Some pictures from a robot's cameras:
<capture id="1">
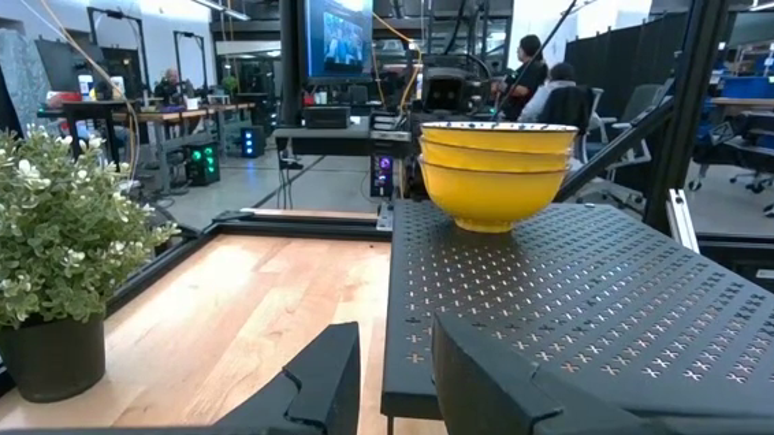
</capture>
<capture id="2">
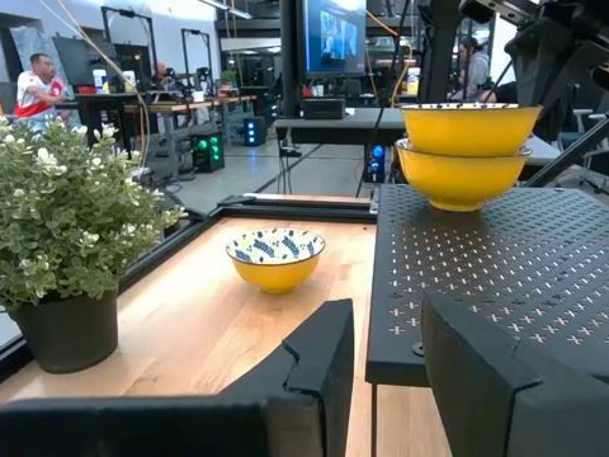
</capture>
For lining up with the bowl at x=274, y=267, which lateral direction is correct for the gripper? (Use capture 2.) Left
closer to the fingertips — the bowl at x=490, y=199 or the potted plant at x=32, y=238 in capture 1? The bowl
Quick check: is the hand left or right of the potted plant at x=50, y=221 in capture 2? Right
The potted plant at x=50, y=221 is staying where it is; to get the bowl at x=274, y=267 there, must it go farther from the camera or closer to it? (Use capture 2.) Closer
